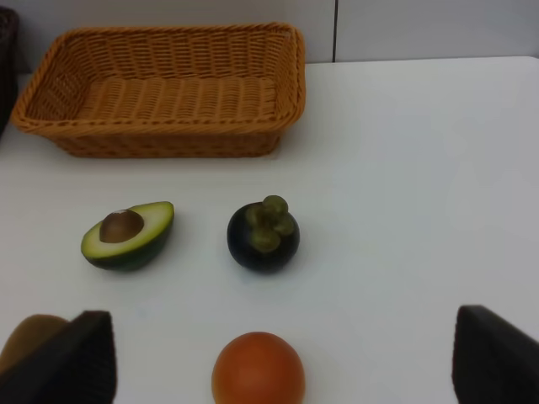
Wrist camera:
Could you figure out which of the kiwi and the light orange basket is farther away?
light orange basket
Compute the real length of the light orange basket. Answer in inches. Round it. Leave out the unit.
12
Estimate the camera's range to the mangosteen. Answer in inches. Round it. Leave out the unit.
16
So how far away from us is the orange-yellow fruit in this picture in inches? Round it. Leave out the unit.
13
What distance separates the mangosteen at (263, 233) from the light orange basket at (159, 139) in inches? Round it. Leave out the unit.
7
